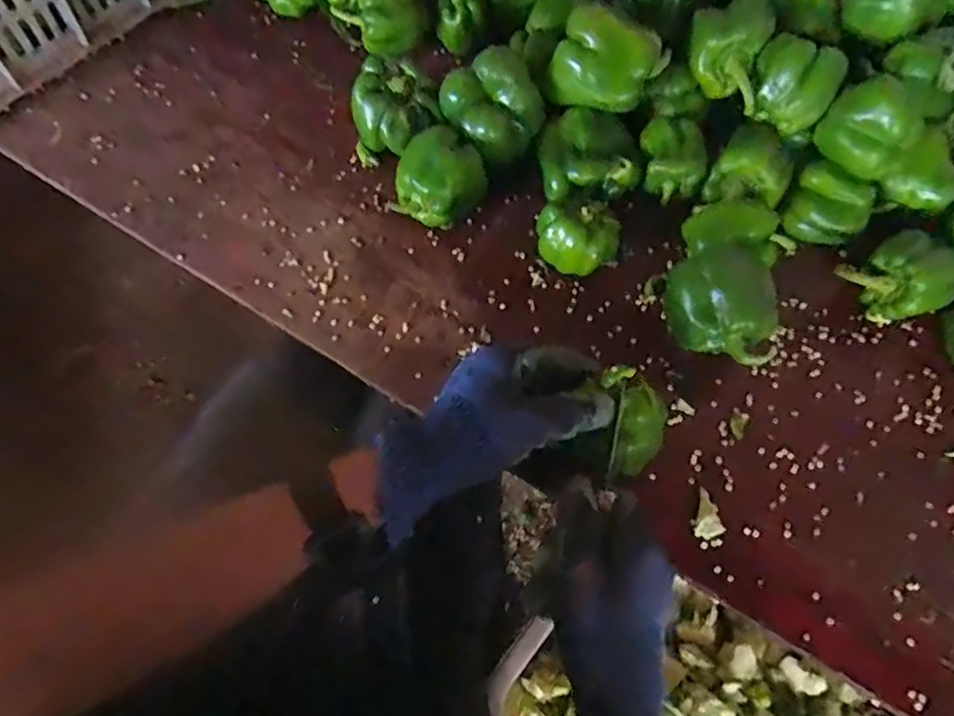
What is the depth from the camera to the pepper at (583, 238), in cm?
50.3
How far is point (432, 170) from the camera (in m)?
0.481
